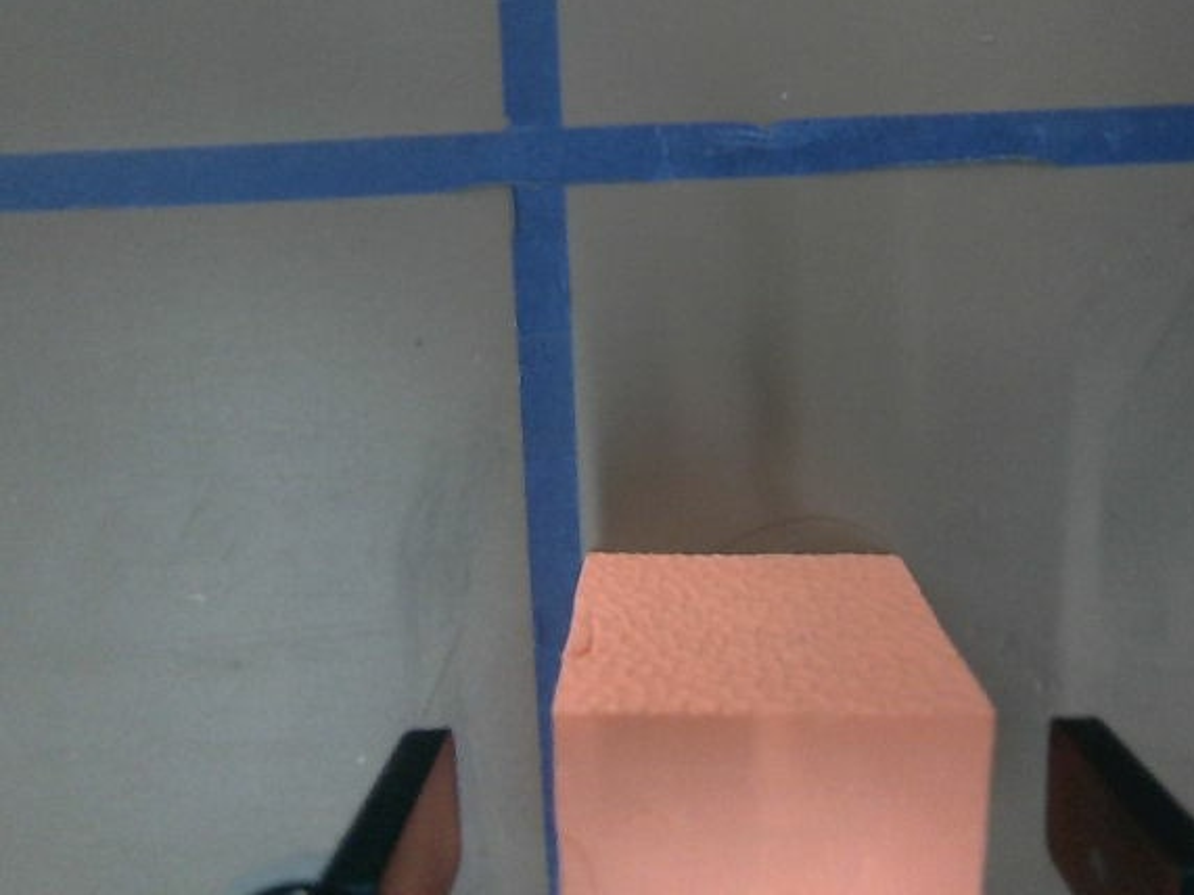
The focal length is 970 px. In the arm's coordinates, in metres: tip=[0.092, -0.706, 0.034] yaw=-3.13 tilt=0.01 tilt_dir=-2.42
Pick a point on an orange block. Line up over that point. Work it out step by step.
Orange block: pixel (762, 726)
Going straight down, the gripper lands at: (745, 745)
Error right in the image ~ 0.000 m
Error up in the image ~ 0.018 m
Image right, in the arm's axes = (cos(yaw), sin(yaw)) = (cos(-3.13), sin(-3.13)) = (-1.000, -0.012)
Image up, in the arm's axes = (-sin(yaw), cos(yaw)) = (0.012, -1.000)
Move = error right * image right + error up * image up = 0.000 * (-1.000, -0.012) + 0.018 * (0.012, -1.000) = (0.000, -0.018) m
New position = tip + move = (0.092, -0.706) + (0.000, -0.018) = (0.092, -0.724) m
Length of the move = sqrt(0.000**2 + (-0.018)**2) = 0.018 m
Already lined up (within 0.02 m)? 0.018 < 0.02, so yes
